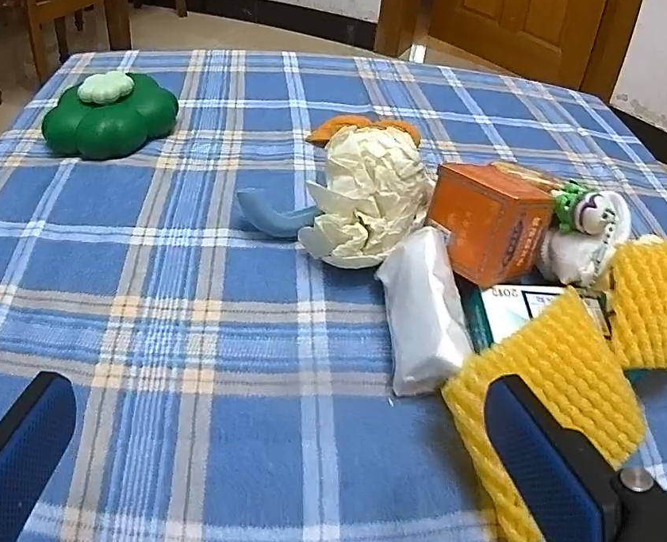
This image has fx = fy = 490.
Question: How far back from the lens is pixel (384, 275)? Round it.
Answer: About 9 inches from the camera.

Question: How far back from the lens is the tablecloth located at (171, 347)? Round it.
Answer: About 8 inches from the camera.

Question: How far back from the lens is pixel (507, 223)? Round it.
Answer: About 8 inches from the camera.

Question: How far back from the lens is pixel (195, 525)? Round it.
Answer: About 6 inches from the camera.

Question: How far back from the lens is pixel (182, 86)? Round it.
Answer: About 14 inches from the camera.

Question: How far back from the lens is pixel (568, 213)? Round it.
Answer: About 9 inches from the camera.

